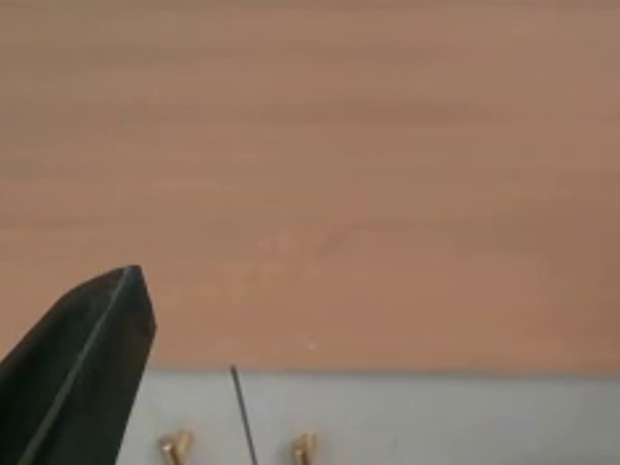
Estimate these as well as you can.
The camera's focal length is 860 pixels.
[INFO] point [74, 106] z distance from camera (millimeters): 723
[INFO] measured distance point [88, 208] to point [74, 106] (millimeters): 154
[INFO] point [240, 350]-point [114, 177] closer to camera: point [240, 350]
